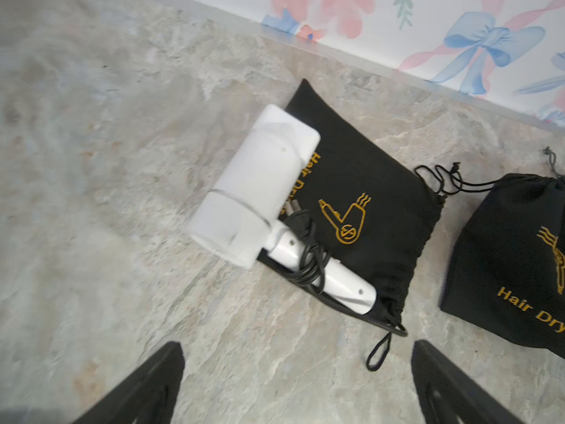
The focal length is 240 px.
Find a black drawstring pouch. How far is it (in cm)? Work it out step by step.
Pixel: (527, 265)
Opposite edges: (506, 339), (562, 176)
Span in the image = √((562 - 506)² + (339 - 176)²) = 172 px
Actual span ≈ 21.3 cm
Distance from the camera = focal length · actual span / span in the image = 240 · 21.3 / 172 = 29.7 cm
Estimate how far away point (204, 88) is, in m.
0.284
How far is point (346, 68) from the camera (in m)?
0.358
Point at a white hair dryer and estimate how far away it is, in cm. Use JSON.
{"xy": [236, 225], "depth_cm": 19.1}
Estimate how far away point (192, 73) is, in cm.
28.4
